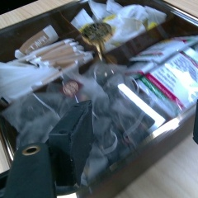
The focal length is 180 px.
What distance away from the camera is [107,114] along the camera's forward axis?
0.165 metres

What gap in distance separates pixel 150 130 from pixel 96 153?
0.155 feet

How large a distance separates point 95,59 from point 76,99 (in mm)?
60

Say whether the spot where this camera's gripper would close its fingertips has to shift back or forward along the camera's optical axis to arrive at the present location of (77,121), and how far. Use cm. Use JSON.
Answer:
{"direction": "back", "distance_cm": 2.8}

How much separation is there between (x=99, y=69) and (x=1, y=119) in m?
0.102

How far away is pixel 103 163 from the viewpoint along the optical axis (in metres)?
0.136

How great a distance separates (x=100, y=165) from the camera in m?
0.136

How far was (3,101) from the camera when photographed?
199 mm

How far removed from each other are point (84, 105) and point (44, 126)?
0.083 metres

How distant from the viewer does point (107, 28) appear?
7.70 inches

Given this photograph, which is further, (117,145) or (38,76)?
(38,76)

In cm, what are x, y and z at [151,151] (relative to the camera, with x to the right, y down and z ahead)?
(4.2, 4.3, 14.0)

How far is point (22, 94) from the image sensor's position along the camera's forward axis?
0.199 metres

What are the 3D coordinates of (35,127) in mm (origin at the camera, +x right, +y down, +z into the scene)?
(-56, 25, 170)

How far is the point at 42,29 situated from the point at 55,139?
256 mm

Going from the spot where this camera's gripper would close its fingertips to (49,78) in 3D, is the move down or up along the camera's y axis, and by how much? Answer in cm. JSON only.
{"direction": "up", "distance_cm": 3.1}

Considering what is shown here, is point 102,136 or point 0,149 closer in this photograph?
point 102,136

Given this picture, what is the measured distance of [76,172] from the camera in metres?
0.074

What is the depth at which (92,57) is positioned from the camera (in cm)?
21.3

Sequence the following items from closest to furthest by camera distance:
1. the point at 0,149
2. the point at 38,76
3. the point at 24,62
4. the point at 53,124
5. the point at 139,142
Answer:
the point at 139,142 → the point at 53,124 → the point at 38,76 → the point at 0,149 → the point at 24,62

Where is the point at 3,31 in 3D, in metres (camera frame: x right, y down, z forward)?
(-0.126, -0.090, 0.263)

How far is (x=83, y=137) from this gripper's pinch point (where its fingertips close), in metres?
0.043

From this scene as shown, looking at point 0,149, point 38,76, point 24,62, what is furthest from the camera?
point 24,62

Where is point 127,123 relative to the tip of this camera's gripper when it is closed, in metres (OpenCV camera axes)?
(-0.002, 0.013, 0.048)

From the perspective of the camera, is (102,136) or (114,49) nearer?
(102,136)

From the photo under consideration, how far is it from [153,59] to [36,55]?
0.157 m

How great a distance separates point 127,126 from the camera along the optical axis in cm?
15.7
